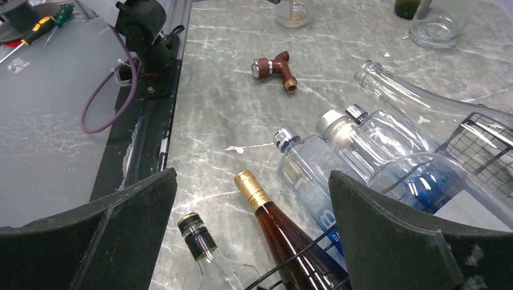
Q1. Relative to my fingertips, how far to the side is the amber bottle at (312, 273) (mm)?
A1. 60 mm right

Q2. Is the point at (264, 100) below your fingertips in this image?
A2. no

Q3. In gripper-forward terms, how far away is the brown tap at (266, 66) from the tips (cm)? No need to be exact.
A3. 36 cm

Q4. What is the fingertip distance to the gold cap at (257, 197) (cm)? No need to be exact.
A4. 20 cm

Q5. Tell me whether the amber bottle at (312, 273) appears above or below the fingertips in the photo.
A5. below

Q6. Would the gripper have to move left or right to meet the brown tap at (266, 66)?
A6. right

